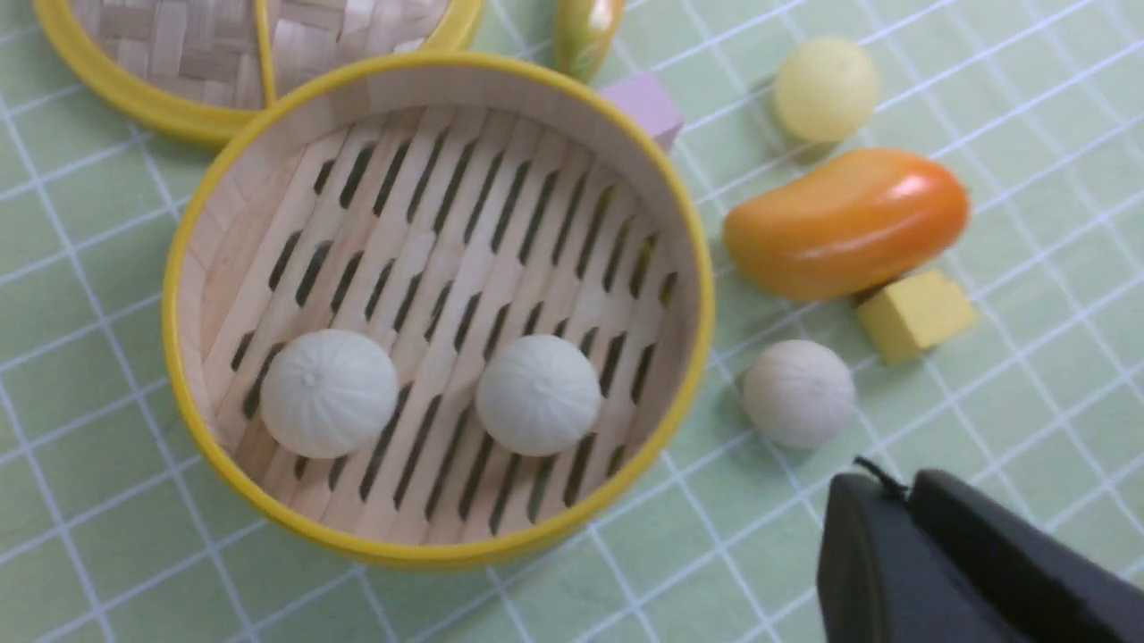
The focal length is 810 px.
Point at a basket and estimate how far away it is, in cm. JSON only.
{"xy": [442, 211], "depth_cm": 38.4}
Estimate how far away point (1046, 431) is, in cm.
41.5
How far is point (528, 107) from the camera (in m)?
0.382
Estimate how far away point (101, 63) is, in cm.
38.3
